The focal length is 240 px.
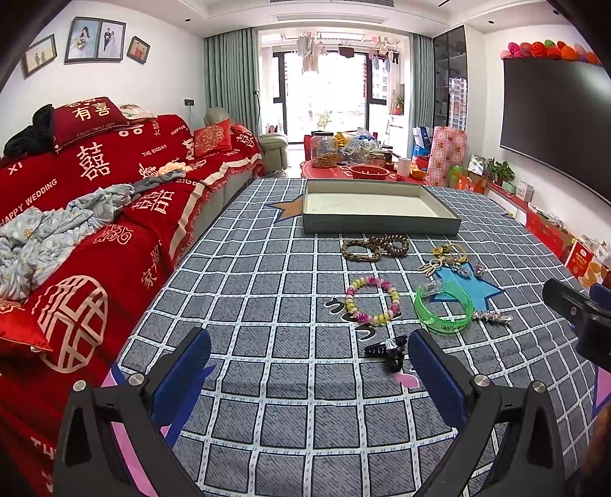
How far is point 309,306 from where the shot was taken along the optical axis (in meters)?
0.253

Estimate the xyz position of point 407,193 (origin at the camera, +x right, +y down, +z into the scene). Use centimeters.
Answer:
(24.8, -17.1, 53.8)

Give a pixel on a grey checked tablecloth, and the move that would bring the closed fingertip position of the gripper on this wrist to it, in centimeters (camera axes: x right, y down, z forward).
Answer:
(267, 290), offset (-4.9, -0.1, 14.7)

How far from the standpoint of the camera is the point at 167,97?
1757mm

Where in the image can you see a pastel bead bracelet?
(372, 300)

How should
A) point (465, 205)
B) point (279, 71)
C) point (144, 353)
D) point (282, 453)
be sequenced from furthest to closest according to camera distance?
point (279, 71), point (465, 205), point (144, 353), point (282, 453)

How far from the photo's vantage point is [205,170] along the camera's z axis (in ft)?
4.372

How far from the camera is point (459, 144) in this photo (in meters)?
2.060

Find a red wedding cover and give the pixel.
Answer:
(95, 183)

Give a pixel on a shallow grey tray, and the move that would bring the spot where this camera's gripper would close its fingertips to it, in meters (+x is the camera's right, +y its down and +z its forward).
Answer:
(382, 226), offset (0.122, -0.093, 0.243)

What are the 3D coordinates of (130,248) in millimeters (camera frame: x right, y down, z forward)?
(-617, -45, 648)

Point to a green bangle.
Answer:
[443, 310]

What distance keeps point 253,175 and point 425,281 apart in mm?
2389

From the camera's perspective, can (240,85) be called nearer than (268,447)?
No

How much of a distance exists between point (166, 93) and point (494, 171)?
3.649 metres

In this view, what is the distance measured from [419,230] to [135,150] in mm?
1792

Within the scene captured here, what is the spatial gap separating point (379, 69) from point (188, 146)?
4.056 m

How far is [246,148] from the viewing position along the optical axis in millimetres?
2012

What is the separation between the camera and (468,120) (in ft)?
6.272

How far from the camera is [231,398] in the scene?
0.163m

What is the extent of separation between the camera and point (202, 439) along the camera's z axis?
0.424ft

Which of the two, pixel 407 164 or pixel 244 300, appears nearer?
pixel 244 300
